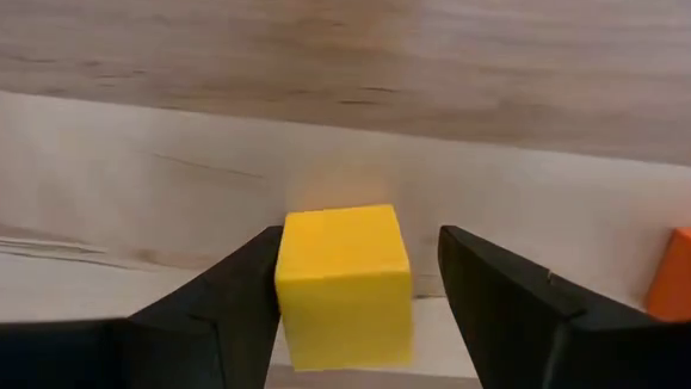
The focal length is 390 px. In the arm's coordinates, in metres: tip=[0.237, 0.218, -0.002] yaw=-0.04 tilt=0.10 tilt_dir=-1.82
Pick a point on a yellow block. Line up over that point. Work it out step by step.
Yellow block: pixel (341, 282)
Spot straight below the gripper: (368, 240)
Error right in the picture ~ -0.007 m
Error up in the picture ~ 0.008 m (measured in the arm's xy plane; from this camera angle, the point appears below the landing spot)
Picture right, in the arm's axes = (cos(yaw), sin(yaw)) = (cos(-0.04), sin(-0.04)) = (0.999, -0.040)
Picture up, in the arm's axes = (-sin(yaw), cos(yaw)) = (0.040, 0.999)
Move = error right * picture right + error up * picture up = -0.007 * (0.999, -0.040) + 0.008 * (0.040, 0.999) = (-0.007, 0.008) m
Target = tip + move = (0.237, 0.218) + (-0.007, 0.008) = (0.230, 0.226) m
Length of the move = sqrt((-0.007)**2 + 0.008**2) = 0.011 m
Lined up before the move (within 0.02 m)? 0.011 < 0.02, so yes
